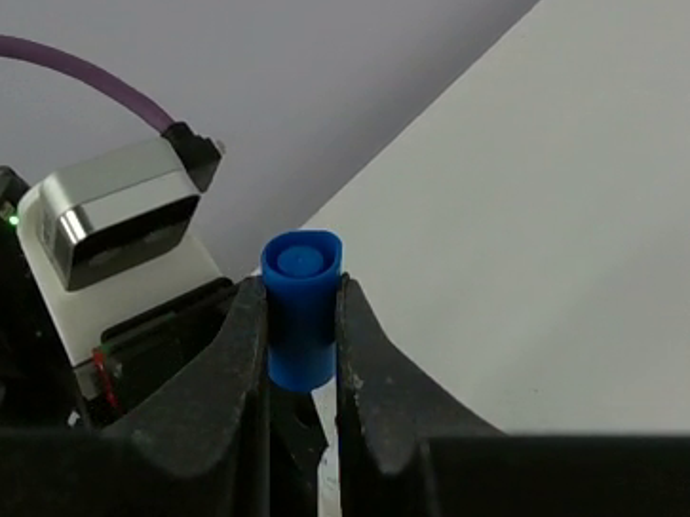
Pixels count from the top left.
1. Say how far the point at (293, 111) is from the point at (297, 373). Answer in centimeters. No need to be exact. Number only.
67
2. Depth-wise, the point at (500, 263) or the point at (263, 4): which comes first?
point at (500, 263)
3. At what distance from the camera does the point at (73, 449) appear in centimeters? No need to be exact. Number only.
4
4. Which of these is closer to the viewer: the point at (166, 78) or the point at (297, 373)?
point at (297, 373)
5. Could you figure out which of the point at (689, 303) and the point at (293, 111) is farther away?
point at (293, 111)
